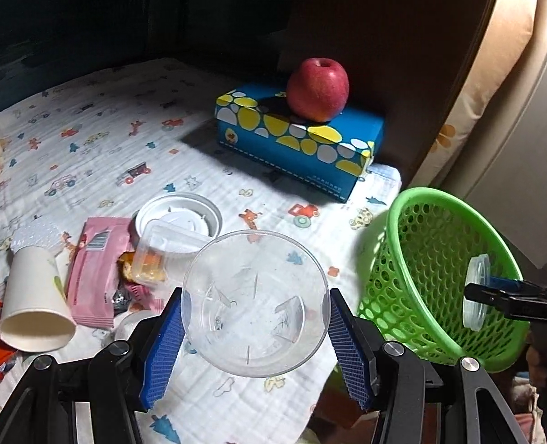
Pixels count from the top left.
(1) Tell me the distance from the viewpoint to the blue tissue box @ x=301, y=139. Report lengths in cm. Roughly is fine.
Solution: 34 centimetres
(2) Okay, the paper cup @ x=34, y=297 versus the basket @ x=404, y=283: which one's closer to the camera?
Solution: the paper cup
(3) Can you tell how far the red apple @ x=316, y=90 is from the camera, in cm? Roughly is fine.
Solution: 30 centimetres
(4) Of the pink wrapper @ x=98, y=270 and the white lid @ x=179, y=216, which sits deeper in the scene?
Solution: the white lid
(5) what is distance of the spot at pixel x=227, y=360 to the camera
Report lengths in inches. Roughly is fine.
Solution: 4 inches
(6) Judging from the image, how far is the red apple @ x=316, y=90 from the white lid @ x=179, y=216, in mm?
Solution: 221 millimetres
